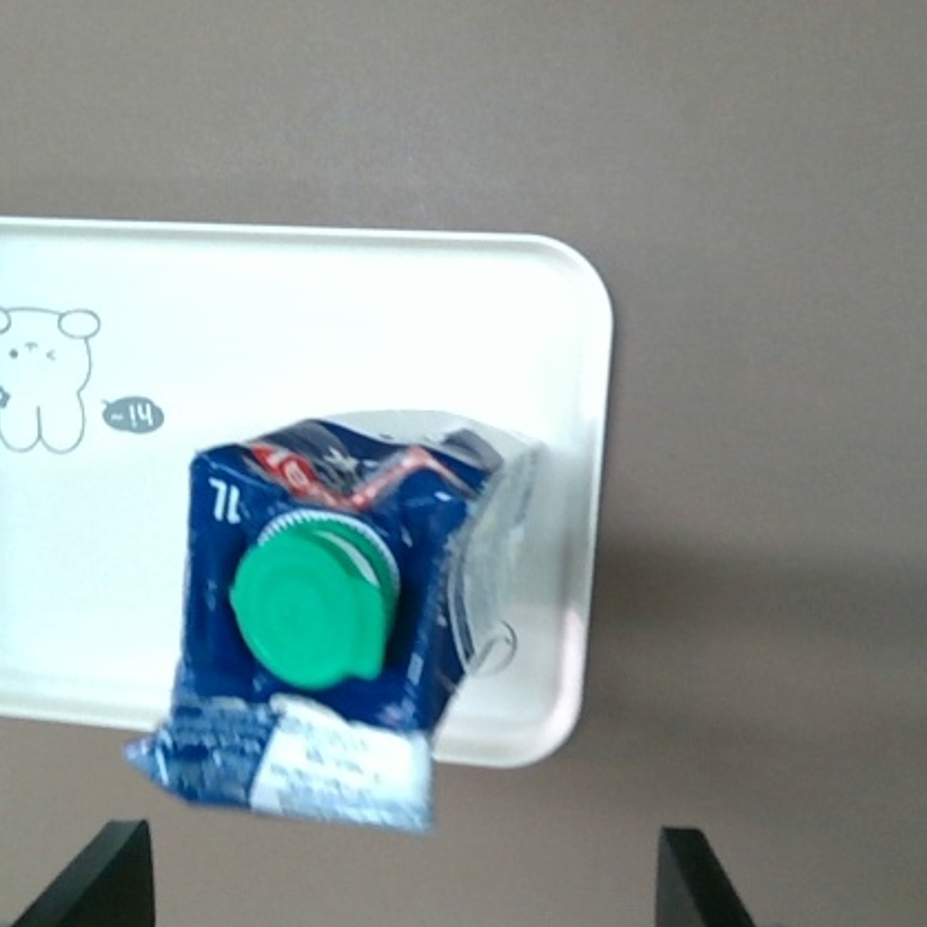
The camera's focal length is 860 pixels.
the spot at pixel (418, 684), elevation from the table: 204 mm
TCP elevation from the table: 208 mm
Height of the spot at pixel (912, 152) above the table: 0 mm
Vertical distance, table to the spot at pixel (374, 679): 206 mm
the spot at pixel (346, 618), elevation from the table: 212 mm
